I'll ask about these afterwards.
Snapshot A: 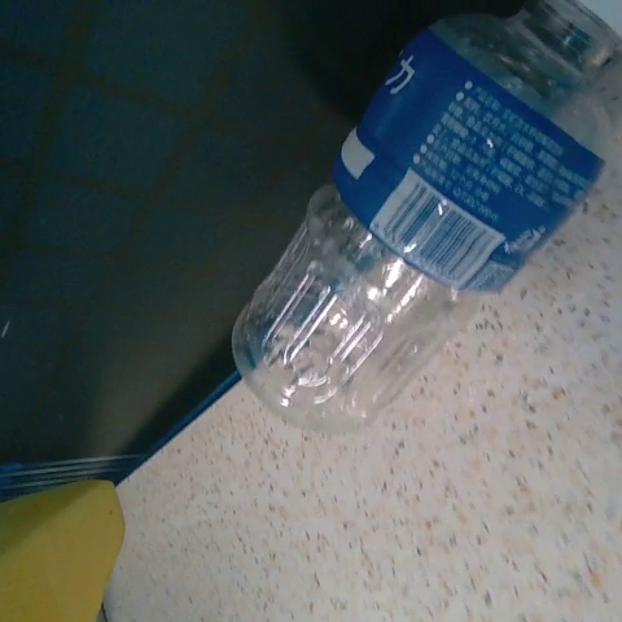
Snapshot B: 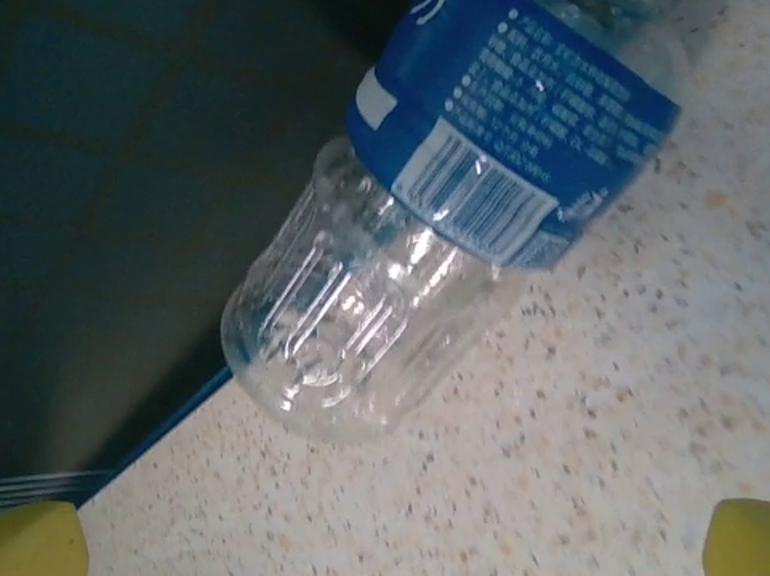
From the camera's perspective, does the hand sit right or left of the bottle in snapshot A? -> left
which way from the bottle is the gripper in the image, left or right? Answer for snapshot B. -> left
